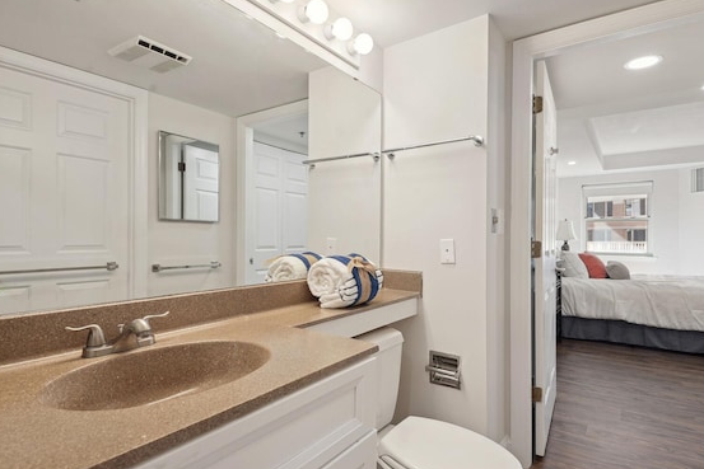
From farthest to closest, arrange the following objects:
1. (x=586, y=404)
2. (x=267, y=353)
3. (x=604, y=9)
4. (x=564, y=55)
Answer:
(x=586, y=404), (x=564, y=55), (x=604, y=9), (x=267, y=353)

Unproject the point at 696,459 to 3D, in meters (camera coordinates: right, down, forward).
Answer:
(1.75, 1.15, 1.78)

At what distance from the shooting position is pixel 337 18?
168 cm

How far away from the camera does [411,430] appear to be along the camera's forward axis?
1.35m

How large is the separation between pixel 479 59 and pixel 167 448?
5.68 ft

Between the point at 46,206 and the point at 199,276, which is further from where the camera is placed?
the point at 199,276

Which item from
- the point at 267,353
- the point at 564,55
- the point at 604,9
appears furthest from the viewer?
the point at 564,55

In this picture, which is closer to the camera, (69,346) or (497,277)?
(69,346)

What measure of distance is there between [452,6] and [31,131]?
152 cm

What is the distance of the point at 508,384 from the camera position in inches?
70.3

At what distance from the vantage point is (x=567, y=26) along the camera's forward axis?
1706 millimetres

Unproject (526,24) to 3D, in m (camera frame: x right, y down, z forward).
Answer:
(0.80, -0.96, 1.71)

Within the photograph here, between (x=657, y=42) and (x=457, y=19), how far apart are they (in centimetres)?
111

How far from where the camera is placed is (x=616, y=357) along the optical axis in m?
3.35

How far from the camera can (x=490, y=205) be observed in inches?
64.4

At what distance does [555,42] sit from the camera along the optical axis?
1732 mm

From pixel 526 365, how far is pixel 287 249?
1.26 m

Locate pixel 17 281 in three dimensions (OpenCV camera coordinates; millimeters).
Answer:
(-775, 111, 912)

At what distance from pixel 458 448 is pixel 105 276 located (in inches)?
47.7

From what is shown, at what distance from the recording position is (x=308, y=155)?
1.74 metres

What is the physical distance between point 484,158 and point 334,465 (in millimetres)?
1311

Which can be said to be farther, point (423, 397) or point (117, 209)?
point (423, 397)

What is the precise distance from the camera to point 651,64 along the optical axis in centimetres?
209
